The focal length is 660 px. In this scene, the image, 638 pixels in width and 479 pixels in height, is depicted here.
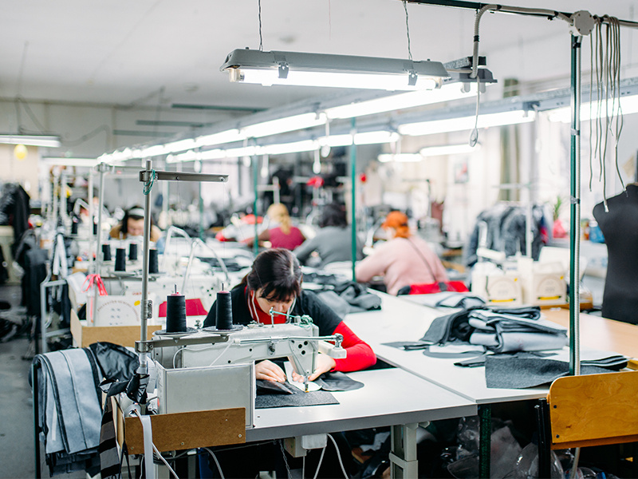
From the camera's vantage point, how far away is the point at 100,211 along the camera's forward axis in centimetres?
310

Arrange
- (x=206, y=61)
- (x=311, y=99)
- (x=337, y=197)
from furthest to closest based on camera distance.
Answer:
(x=337, y=197) > (x=206, y=61) > (x=311, y=99)

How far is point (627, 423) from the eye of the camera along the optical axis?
6.58 ft

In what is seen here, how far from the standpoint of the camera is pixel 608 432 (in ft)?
6.50

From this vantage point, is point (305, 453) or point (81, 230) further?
point (81, 230)

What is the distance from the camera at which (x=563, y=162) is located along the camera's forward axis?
6890 mm

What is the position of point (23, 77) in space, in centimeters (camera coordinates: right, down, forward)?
(-378, -208, 877)

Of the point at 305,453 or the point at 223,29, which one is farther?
the point at 223,29

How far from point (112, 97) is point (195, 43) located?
461 centimetres

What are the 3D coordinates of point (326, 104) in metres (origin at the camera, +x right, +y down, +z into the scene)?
(0.04, -0.62, 3.04)

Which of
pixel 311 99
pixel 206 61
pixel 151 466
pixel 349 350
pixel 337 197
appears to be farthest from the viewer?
pixel 337 197

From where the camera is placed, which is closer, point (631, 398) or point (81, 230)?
point (631, 398)

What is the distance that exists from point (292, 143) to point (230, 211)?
3.85 metres

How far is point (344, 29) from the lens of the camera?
5650 millimetres

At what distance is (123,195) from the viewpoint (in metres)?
11.5

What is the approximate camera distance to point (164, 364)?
1889mm

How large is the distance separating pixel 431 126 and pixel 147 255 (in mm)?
2020

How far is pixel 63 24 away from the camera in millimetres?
5880

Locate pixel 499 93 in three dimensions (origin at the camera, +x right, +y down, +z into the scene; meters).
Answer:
(1.92, -1.55, 6.94)

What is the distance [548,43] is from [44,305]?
491cm

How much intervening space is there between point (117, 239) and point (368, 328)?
291cm

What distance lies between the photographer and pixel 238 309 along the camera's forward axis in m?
2.49

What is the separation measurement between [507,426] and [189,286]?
58.5 inches
